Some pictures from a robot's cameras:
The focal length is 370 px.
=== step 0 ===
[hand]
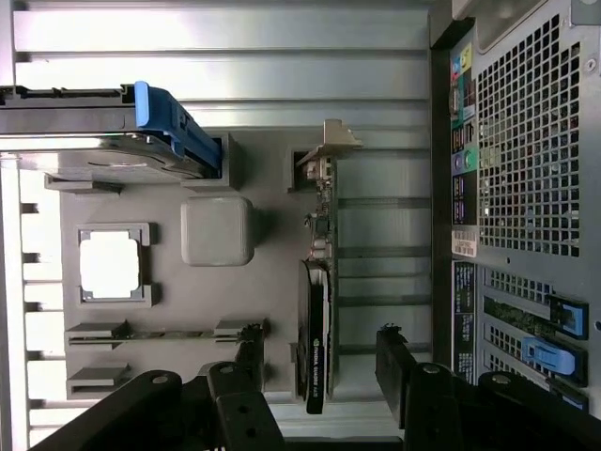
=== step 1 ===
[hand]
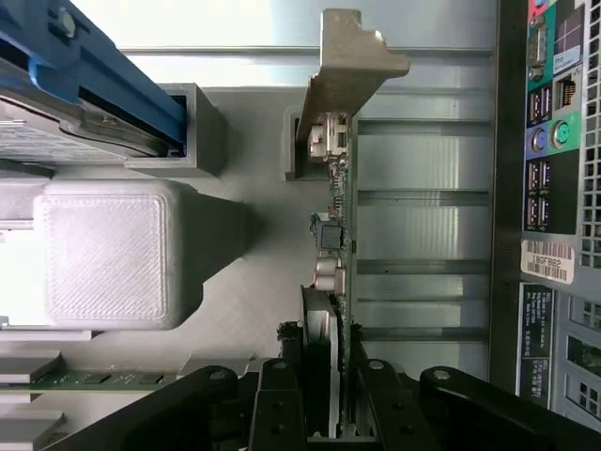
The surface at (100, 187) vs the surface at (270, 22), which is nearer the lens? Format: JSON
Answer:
{"answer": "surface at (100, 187)"}
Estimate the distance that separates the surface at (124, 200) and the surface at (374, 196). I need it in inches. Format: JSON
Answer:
{"answer_in": 6.4}
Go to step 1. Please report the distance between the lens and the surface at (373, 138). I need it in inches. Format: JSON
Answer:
{"answer_in": 8.2}
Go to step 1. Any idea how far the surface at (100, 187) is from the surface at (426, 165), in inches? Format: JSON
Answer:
{"answer_in": 7.1}
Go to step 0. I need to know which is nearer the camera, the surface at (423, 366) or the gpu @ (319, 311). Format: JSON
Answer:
{"answer": "surface at (423, 366)"}
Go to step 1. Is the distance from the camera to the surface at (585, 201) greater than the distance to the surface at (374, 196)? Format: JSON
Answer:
{"answer": false}
